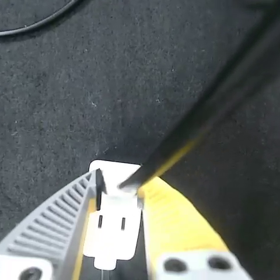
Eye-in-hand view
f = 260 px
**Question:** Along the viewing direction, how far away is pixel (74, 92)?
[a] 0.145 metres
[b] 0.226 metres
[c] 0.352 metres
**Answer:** a

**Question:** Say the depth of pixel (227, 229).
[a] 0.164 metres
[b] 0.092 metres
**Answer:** a

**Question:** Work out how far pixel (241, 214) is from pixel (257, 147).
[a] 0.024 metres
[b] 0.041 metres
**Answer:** b

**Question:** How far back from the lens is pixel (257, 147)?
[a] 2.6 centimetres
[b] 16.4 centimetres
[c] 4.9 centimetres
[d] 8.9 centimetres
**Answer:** b

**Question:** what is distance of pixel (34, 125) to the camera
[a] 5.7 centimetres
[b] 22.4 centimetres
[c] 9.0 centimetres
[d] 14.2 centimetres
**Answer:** d

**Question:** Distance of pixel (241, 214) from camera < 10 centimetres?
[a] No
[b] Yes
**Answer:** a

